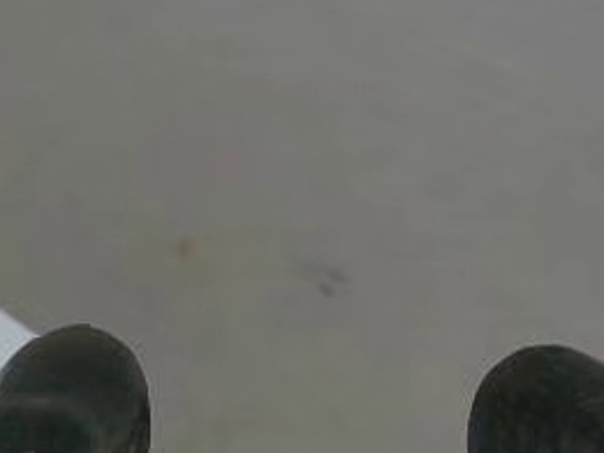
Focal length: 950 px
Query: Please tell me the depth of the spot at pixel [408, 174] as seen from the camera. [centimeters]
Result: 42.3 centimeters
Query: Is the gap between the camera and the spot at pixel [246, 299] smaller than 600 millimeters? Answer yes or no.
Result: yes
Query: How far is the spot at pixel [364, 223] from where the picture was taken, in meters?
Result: 0.437 meters
